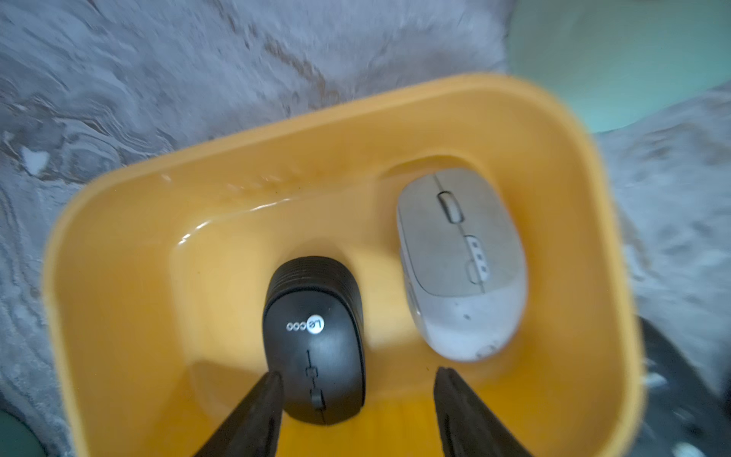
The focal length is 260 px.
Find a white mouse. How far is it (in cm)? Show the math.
Position in the image: (463, 258)
Opposite edges: (404, 274), (524, 254)
Size in the image = sqrt((524 - 404)^2 + (274 - 254)^2) = 122 px
Real size: about 6.0 cm
Distance from the camera = focal length * real size / size in the image = 260 * 6.0 / 122 = 12.8 cm
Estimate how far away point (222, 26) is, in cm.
16.9
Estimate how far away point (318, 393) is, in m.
0.140
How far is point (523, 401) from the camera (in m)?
0.132
